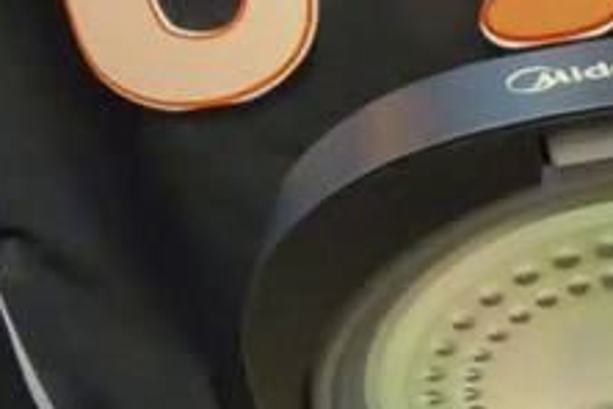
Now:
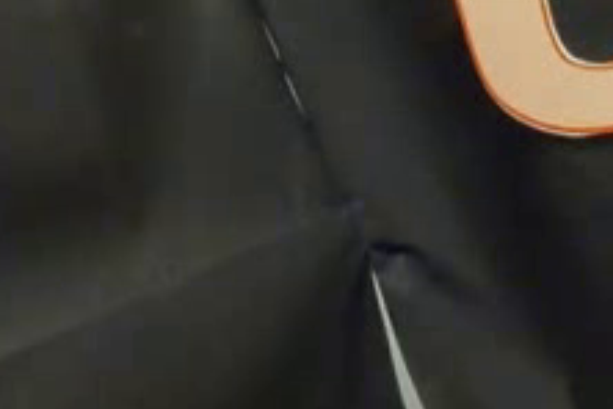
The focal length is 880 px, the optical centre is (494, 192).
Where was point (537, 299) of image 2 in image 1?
[151, 284]
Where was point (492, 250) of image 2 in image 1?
[101, 233]
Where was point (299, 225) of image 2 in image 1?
out of view
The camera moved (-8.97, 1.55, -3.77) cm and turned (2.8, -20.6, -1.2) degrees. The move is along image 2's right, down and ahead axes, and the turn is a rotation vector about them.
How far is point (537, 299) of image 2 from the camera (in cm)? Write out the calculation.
In image 1: (151, 284)
Lens distortion: too large to triangulate
Estimated depth ≈ 106.9 cm
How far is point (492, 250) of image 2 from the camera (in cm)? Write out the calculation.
In image 1: (101, 233)
Lens distortion: too large to triangulate
Estimated depth ≈ 104.6 cm
